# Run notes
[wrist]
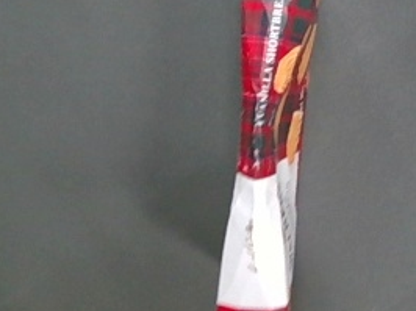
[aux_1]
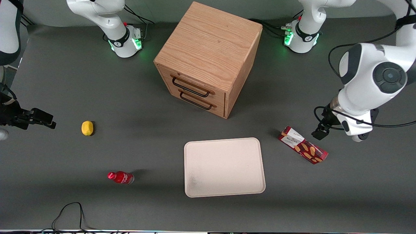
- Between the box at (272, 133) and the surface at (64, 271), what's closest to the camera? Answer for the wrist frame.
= box at (272, 133)
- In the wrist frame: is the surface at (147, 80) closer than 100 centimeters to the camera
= Yes.
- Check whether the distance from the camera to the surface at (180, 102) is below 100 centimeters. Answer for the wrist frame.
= Yes.
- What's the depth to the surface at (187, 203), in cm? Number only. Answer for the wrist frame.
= 42.9
